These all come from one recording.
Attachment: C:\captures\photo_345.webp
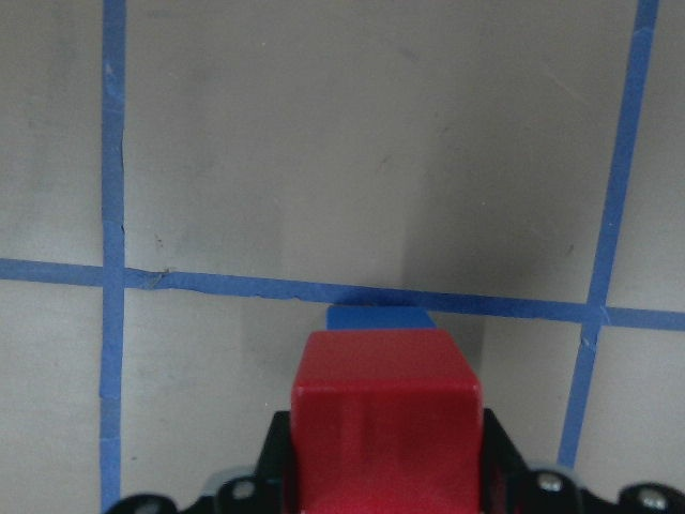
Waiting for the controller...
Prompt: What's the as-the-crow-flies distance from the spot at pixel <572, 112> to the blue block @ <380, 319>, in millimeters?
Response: Around 131 mm

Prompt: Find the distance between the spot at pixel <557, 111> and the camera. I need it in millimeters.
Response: Around 231 mm

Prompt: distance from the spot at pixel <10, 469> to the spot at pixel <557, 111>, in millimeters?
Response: Around 323 mm

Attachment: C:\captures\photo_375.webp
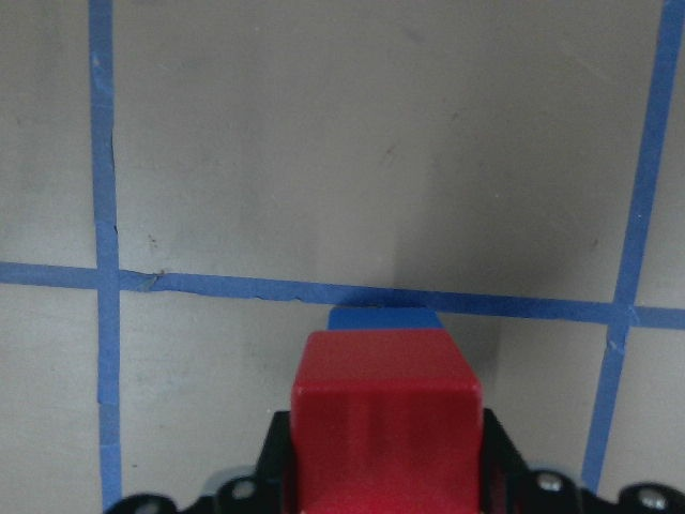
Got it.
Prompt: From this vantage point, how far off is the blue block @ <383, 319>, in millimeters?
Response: Around 214 mm

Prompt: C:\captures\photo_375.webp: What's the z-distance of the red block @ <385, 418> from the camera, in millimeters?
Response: Around 132 mm

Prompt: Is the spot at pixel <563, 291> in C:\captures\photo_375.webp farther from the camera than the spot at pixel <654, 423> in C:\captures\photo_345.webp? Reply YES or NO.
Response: NO

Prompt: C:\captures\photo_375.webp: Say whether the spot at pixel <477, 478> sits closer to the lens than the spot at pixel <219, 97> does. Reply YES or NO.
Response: YES

